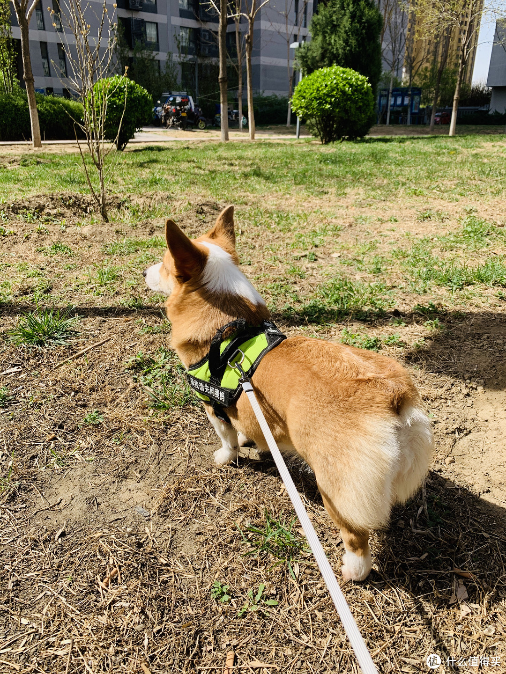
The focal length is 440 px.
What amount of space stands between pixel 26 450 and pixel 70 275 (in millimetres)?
2681

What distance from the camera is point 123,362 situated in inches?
145

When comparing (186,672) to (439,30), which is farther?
(439,30)

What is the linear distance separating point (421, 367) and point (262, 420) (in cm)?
223

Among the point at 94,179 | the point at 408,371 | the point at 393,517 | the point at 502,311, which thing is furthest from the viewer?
the point at 94,179

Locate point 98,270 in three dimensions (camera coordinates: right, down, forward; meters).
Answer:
(-1.80, -0.77, 5.12)

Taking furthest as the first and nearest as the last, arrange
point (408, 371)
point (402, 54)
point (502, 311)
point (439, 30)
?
1. point (402, 54)
2. point (439, 30)
3. point (502, 311)
4. point (408, 371)

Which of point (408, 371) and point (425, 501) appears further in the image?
point (408, 371)

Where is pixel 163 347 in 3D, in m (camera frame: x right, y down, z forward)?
(-0.79, 0.10, 3.87)

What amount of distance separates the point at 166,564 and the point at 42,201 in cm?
671

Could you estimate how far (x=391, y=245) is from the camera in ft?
19.9

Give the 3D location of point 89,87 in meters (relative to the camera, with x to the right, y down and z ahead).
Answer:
(-2.12, -3.23, 5.68)

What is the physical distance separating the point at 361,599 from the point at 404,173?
396 inches

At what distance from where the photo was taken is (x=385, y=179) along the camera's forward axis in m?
9.67

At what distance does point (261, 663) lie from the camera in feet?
5.99

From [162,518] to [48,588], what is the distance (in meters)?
0.62

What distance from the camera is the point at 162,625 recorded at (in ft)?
6.39

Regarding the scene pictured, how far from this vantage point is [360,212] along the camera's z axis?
754cm

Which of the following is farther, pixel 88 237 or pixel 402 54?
pixel 402 54

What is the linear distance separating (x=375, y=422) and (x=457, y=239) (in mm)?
5183

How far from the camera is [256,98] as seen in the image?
39.6 m

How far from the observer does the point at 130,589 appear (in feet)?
6.84

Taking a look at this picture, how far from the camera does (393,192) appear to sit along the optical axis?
8625 mm
